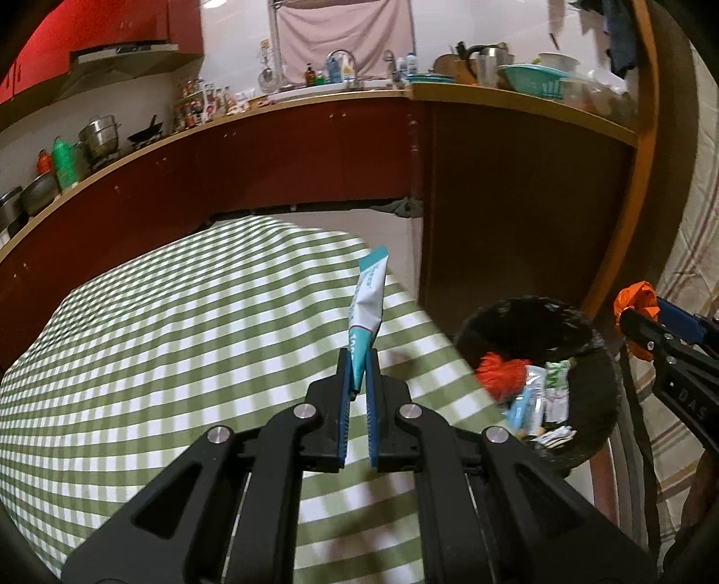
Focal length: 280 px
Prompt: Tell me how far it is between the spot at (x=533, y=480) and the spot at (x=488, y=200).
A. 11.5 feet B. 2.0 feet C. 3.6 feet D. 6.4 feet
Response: B

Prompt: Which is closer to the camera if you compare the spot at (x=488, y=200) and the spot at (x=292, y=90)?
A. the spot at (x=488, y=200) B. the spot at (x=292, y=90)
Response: A

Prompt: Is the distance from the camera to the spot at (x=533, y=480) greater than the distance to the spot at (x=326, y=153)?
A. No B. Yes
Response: A

